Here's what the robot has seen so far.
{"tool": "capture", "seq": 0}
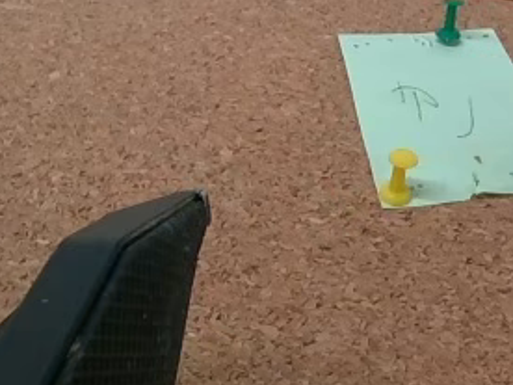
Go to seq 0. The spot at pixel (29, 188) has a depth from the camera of 18.3 centimetres.
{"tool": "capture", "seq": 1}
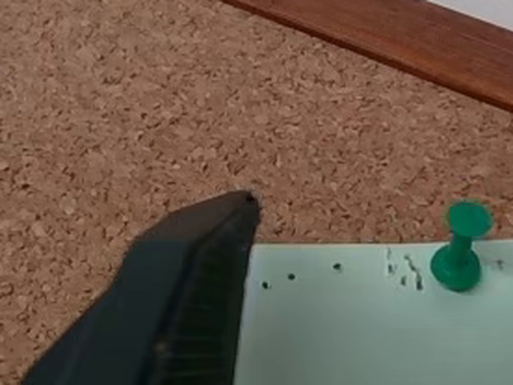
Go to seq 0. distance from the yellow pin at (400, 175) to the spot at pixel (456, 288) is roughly 3.0 centimetres
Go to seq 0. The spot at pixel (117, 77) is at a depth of 21.5 centimetres.
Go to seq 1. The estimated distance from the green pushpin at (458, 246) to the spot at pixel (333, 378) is 2.7 centimetres.
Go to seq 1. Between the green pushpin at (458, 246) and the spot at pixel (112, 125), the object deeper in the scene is the spot at pixel (112, 125).
